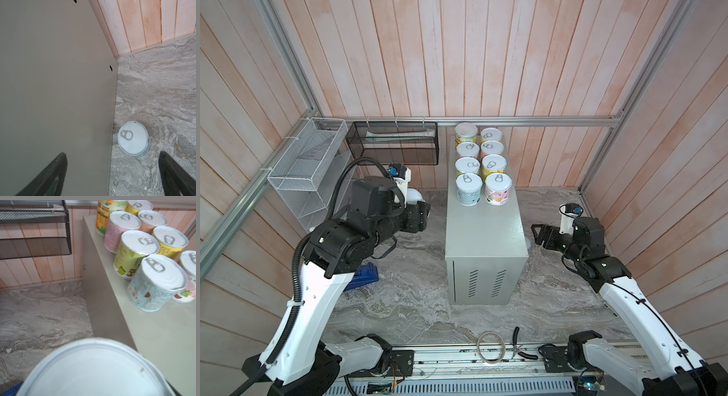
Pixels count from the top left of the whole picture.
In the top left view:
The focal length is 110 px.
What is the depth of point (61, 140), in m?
0.169
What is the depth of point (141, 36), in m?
0.477
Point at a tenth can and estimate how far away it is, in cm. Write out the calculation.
Position in the image: (133, 140)
Edge pixels: (123, 151), (146, 129)
Size in the image = sqrt((146 - 123)^2 + (151 - 129)^2) = 32 px
Physical size: about 7.2 cm
Depth = focal length * physical size / size in the image = 110 * 7.2 / 32 = 24.8 cm
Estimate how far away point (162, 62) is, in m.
0.411
